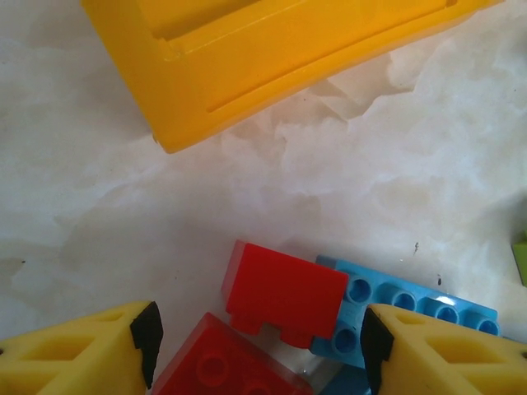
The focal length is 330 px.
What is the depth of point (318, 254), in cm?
12.5
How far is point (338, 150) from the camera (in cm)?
13.0
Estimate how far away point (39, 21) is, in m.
0.116
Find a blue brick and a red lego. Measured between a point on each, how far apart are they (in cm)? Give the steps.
Blue brick: at (370, 285), depth: about 10.3 cm
Red lego: at (281, 290), depth: about 9.1 cm
Offset in the image plane: about 2.9 cm
Depth offset = 10.3 - 9.1 = 1.2 cm
Straight-line distance = sqrt(offset in the image plane^2 + depth offset^2) = sqrt(2.9^2 + 1.2^2) = 3.1 cm
